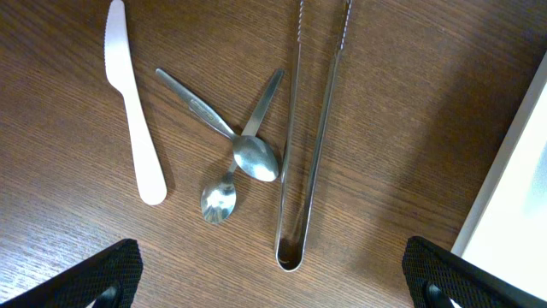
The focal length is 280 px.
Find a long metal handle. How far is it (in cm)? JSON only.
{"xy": [198, 106], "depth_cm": 22.9}
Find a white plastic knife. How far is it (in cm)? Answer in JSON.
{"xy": [120, 76], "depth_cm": 22.7}
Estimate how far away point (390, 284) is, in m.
0.23
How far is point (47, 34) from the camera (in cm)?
22.9
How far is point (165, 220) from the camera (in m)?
0.23
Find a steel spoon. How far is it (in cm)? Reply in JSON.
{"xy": [253, 153], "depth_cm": 22.1}
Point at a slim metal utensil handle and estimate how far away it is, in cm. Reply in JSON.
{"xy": [291, 263], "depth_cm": 23.1}
